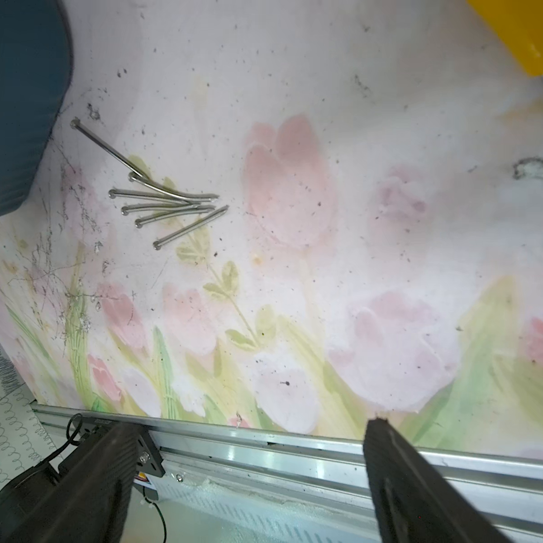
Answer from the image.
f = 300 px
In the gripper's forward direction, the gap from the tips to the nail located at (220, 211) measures 12.5 centimetres.
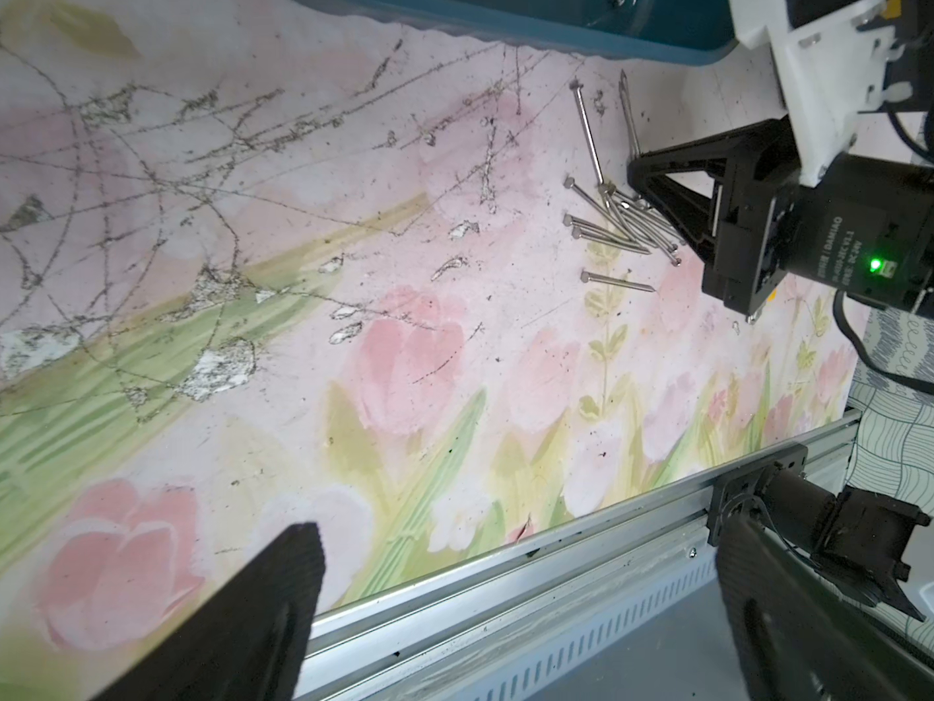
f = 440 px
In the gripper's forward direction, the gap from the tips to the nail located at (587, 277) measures 19.2 centimetres.
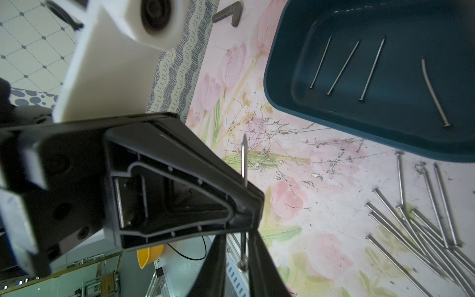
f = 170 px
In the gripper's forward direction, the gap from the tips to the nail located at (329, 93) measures 18.9 centimetres.
